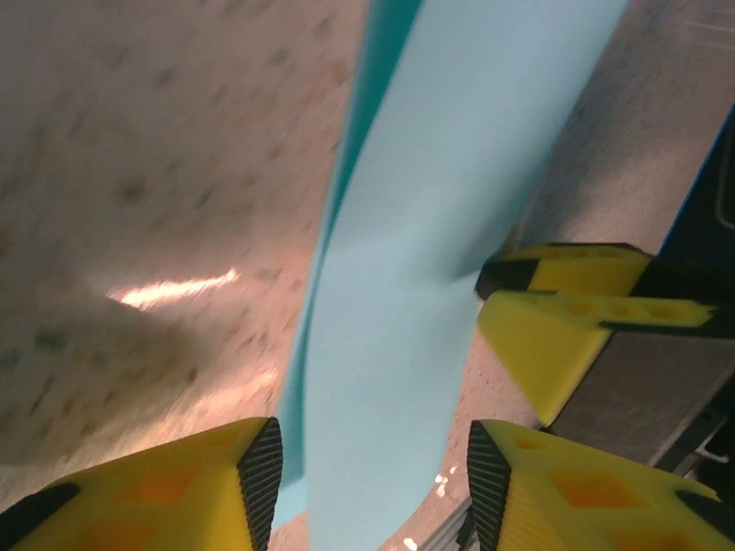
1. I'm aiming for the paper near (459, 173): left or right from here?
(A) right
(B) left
A
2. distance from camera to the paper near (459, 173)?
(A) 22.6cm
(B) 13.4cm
B
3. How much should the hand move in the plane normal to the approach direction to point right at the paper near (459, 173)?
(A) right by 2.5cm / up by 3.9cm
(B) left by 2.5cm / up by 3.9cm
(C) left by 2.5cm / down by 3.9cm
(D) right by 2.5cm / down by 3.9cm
A
